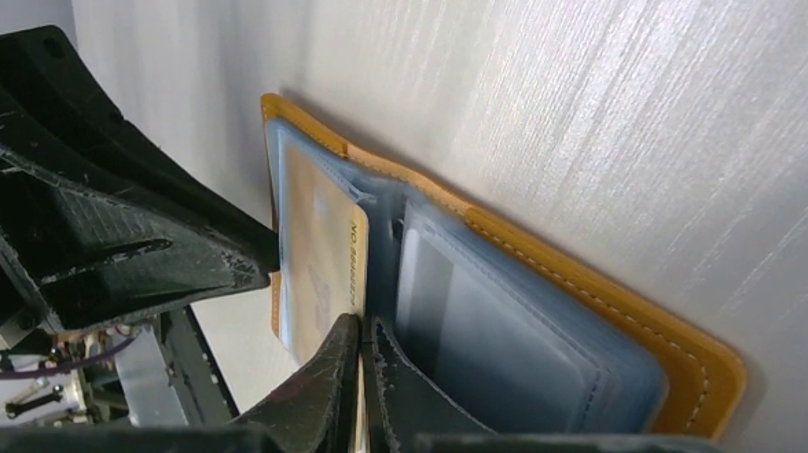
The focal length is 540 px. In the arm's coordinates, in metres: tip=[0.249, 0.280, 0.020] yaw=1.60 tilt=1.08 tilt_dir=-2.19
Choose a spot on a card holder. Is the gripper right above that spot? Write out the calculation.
Card holder: at (704, 371)
Where the gripper would land: (389, 317)
Offset right in the image ≈ 0.084 m
Offset up in the image ≈ 0.025 m (measured in the arm's xy plane; from this camera angle, the point appears below the landing spot)
Image right, in the arm's axes = (cos(yaw), sin(yaw)) = (cos(1.60), sin(1.60)) = (-0.029, 1.000)
Image up, in the arm's axes = (-sin(yaw), cos(yaw)) = (-1.000, -0.029)
Move = offset right × image right + offset up × image up = 0.084 × (-0.029, 1.000) + 0.025 × (-1.000, -0.029) = (-0.027, 0.083) m
New position = tip + move = (0.249, 0.280) + (-0.027, 0.083) = (0.222, 0.363) m
Distance to move = √((-0.027)² + 0.083²) = 0.087 m
Lined up (within 0.02 m)? 0.087 ≥ 0.02, so no
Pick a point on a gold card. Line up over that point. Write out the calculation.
Gold card: at (326, 246)
Where the gripper would land: (389, 317)
Offset right in the image ≈ -0.013 m
Offset up in the image ≈ 0.019 m
Image right, in the arm's axes = (cos(yaw), sin(yaw)) = (cos(1.60), sin(1.60)) = (-0.029, 1.000)
Image up, in the arm's axes = (-sin(yaw), cos(yaw)) = (-1.000, -0.029)
Move = offset right × image right + offset up × image up = -0.013 × (-0.029, 1.000) + 0.019 × (-1.000, -0.029) = (-0.019, -0.014) m
New position = tip + move = (0.249, 0.280) + (-0.019, -0.014) = (0.230, 0.266) m
Distance to move = √((-0.019)² + (-0.014)²) = 0.024 m
Lined up before moving (within 0.02 m)? 0.024 ≥ 0.02, so no
